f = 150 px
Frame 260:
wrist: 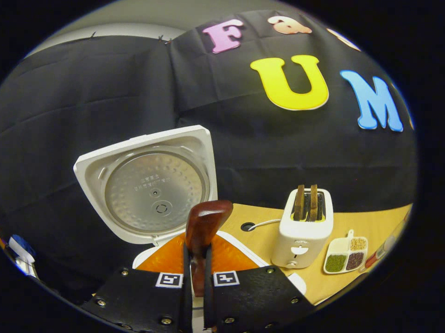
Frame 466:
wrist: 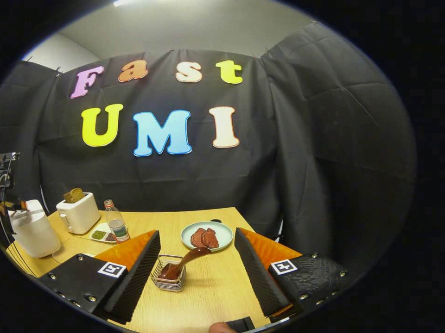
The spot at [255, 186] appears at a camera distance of 87.3 cm.
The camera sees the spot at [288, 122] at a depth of 79.6 cm.
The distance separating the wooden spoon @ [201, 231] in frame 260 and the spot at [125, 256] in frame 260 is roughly 96.5 cm.
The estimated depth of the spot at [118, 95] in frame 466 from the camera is 70.8 cm.
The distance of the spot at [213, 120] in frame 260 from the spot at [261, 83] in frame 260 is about 35.6 cm.
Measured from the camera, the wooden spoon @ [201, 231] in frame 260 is 8.9 cm away.
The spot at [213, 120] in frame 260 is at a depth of 79.0 cm.
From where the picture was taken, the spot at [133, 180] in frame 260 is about 22.3 cm away.
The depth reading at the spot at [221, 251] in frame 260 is 9.9 cm.
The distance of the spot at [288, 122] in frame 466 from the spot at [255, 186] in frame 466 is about 47.8 cm.
